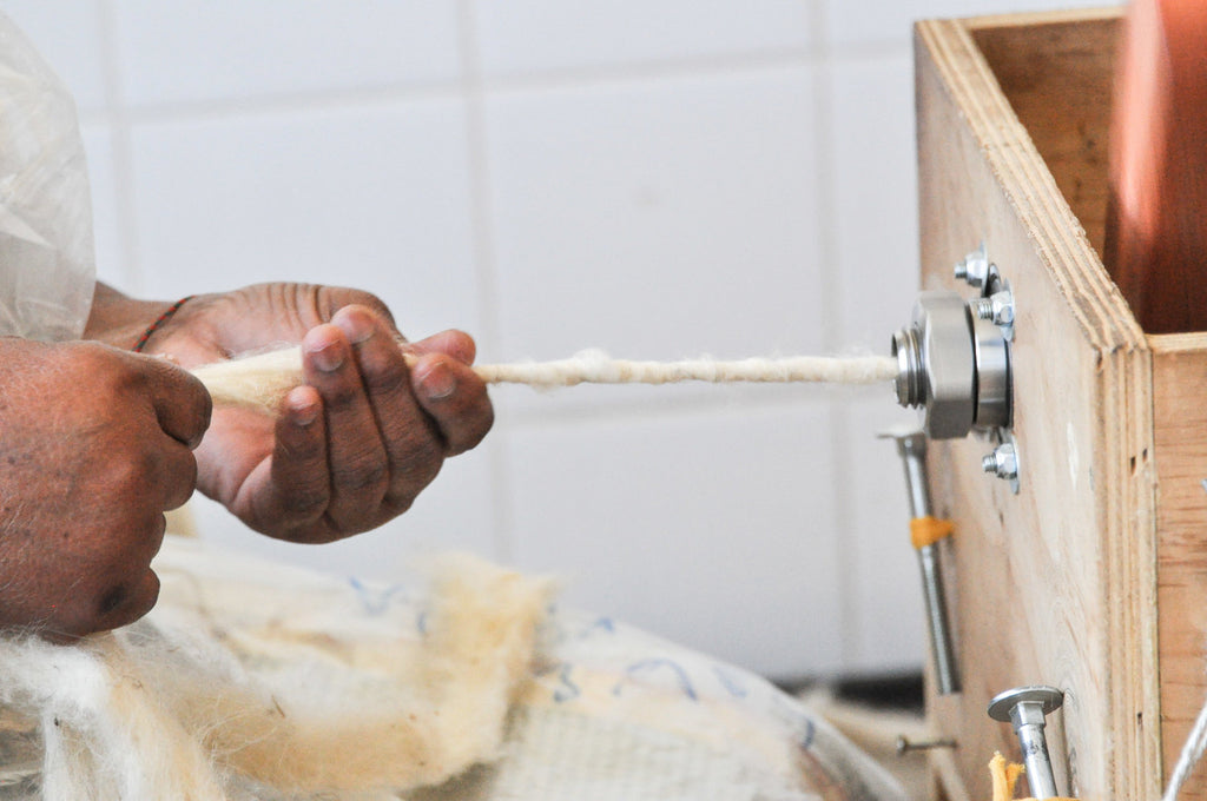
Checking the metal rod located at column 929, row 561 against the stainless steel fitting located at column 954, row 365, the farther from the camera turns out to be the metal rod.
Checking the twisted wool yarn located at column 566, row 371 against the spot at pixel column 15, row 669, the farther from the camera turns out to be the twisted wool yarn located at column 566, row 371.
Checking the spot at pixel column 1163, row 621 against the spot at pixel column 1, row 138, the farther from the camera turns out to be the spot at pixel column 1, row 138.
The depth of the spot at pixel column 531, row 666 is 110.6 centimeters.
